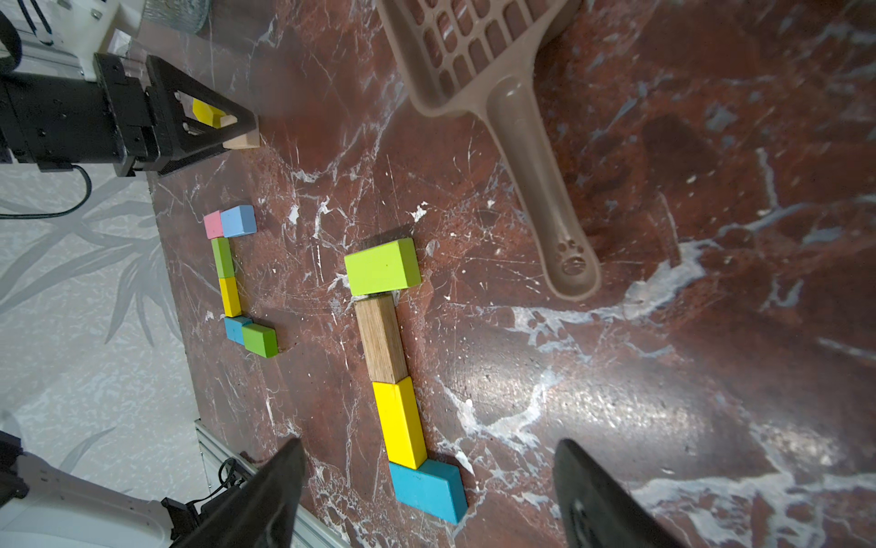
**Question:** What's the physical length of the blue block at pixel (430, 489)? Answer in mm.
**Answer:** About 61 mm, I think.

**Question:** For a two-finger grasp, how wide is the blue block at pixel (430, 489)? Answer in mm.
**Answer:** Looks like 36 mm.

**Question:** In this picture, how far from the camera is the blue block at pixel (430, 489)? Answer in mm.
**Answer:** The blue block at pixel (430, 489) sits about 218 mm away.

